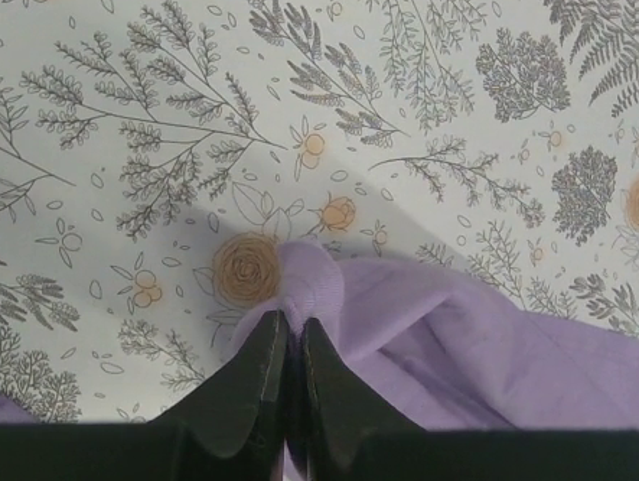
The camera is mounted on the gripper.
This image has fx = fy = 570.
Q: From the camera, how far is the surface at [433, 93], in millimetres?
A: 315
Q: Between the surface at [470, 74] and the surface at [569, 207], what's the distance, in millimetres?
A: 113
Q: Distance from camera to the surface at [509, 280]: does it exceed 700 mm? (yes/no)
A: No
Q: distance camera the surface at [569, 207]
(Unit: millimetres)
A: 369
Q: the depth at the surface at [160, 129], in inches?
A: 10.1
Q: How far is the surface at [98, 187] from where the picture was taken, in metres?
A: 0.248
